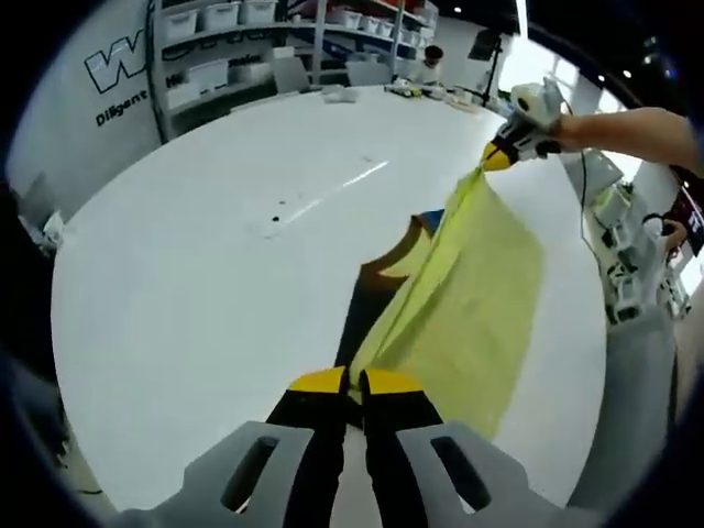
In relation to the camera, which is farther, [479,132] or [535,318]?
[479,132]

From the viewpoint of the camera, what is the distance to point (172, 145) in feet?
1.503

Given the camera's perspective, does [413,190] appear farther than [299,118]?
No

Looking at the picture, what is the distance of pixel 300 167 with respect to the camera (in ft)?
1.258

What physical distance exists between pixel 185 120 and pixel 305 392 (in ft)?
8.150

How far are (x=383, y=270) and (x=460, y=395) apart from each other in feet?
0.515

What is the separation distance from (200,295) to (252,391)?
122mm

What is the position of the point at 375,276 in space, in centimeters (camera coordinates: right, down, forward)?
(2.1, 1.5, 25.3)

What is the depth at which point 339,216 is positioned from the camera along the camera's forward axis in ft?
1.018

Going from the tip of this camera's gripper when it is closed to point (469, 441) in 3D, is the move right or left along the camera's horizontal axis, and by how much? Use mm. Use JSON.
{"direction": "right", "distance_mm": 36}

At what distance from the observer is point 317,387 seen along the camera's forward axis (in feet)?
0.282

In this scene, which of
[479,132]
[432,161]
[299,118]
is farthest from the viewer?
[479,132]

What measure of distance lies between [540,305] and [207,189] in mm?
559

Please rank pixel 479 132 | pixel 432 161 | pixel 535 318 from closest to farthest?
pixel 535 318 < pixel 432 161 < pixel 479 132

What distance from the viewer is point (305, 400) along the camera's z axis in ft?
0.247

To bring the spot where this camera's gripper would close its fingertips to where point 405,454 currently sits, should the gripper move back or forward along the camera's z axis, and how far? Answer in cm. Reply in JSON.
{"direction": "back", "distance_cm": 7.8}

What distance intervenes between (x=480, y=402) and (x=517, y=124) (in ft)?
1.280

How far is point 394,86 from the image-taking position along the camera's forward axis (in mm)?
937

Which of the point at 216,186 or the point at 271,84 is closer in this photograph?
the point at 216,186

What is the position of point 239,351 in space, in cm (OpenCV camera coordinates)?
(-11.0, 8.3, 18.7)

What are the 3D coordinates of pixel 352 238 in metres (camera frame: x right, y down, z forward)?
(-0.005, -0.031, 0.288)

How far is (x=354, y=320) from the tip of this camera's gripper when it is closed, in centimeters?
9.5

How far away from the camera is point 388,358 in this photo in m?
0.188

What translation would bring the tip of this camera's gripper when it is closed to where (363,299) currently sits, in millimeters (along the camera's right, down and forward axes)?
(10, -14, 109)

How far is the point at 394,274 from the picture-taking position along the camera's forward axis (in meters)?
0.256

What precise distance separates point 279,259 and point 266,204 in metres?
0.108

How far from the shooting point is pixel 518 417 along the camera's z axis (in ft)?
0.530
